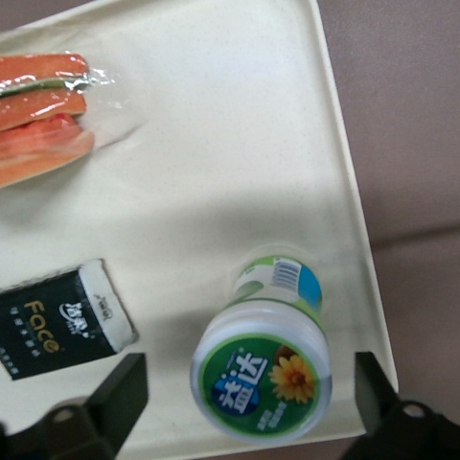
With respect to the fingers, the black packet is located on the left.
With respect to the fingers, the sandwich is located on the left.
With respect to the fingers, the tray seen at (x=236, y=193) is located on the left.
The estimated depth of the tray from the camera is 203 millimeters.
According to the wrist camera, the sandwich sits relative to the claw's center line at 101 millimeters up.
